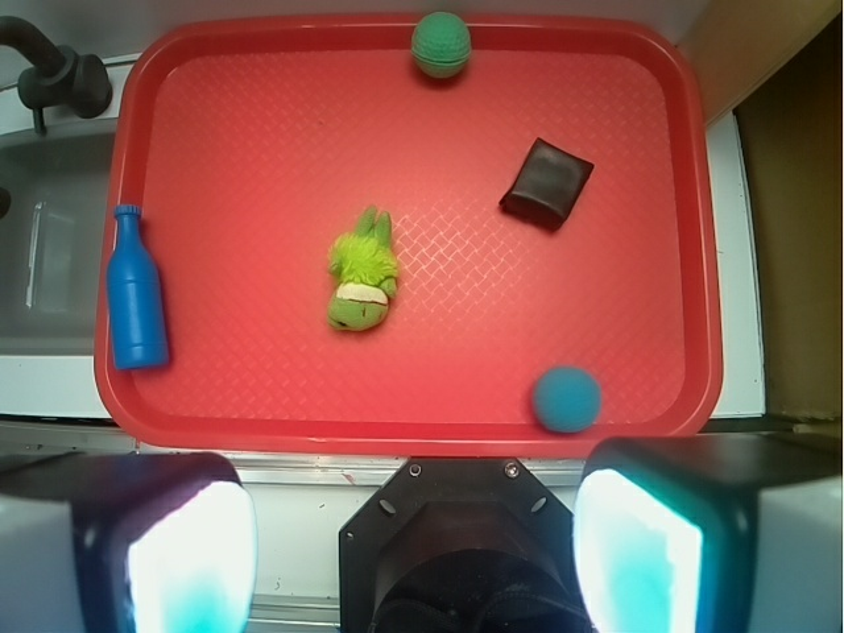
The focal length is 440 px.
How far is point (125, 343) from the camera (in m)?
0.264
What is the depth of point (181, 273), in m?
0.291
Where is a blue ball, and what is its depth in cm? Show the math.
Pixel: (567, 400)
Edge pixels: (533, 400), (600, 400)
Size in the image = 600 - 533 = 67 px
Real size: about 3.8 cm
Distance = focal length * real size / size in the image = 440 * 3.8 / 67 = 25.0 cm
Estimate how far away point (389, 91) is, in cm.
30.0
